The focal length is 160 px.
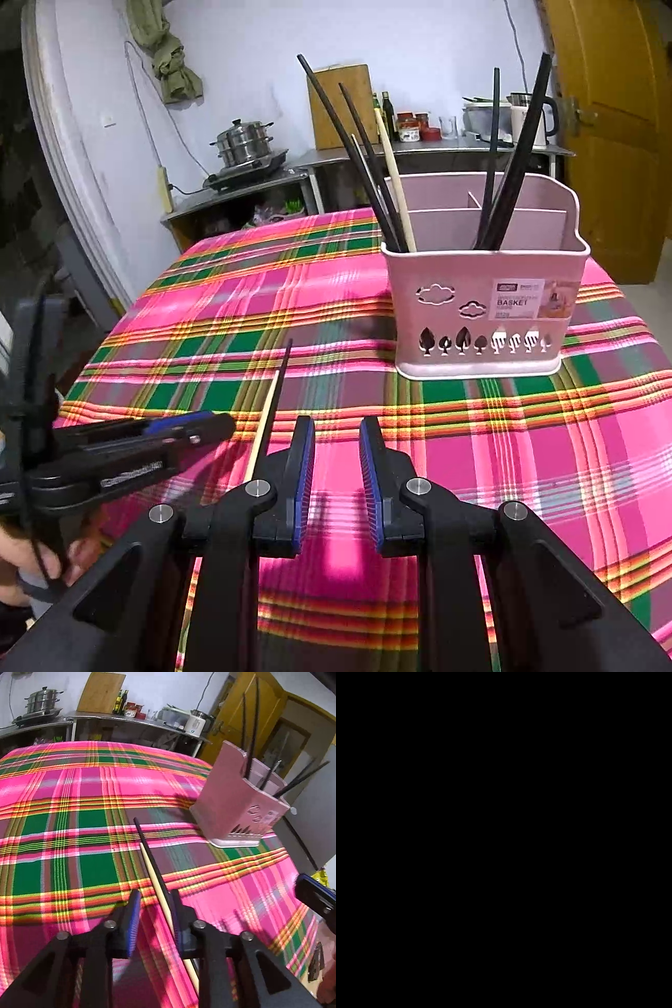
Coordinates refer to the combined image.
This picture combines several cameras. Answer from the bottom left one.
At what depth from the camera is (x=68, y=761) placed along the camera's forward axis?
26.7cm

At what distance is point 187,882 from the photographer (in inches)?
7.01

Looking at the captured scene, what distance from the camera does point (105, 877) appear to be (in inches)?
5.79

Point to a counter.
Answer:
(98,715)

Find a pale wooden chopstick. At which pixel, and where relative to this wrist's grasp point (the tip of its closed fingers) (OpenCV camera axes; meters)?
(156, 884), offset (-0.003, 0.001, 0.034)

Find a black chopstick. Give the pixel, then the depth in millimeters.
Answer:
(151,858), 181 millimeters

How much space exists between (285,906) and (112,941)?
11.92 inches

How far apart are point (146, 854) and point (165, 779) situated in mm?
209

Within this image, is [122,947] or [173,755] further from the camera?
[173,755]

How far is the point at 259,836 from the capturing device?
0.910 ft

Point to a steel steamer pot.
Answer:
(42, 701)

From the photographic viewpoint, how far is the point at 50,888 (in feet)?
0.376

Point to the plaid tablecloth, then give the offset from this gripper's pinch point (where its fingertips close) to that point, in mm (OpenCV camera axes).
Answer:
(55, 837), offset (-120, -50, 23)

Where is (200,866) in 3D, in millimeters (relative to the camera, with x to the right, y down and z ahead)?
(42, 34, 200)

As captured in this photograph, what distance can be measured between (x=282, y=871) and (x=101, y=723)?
60.47 inches

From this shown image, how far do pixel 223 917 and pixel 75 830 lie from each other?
0.668 ft

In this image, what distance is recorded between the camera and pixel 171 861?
0.190 meters

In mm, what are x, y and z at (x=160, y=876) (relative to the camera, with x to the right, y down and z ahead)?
(-8, 39, 170)

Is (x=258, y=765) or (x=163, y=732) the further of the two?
(x=163, y=732)

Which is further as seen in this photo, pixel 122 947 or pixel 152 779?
pixel 152 779

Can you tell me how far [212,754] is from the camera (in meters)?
1.405

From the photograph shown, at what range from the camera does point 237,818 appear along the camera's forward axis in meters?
0.207
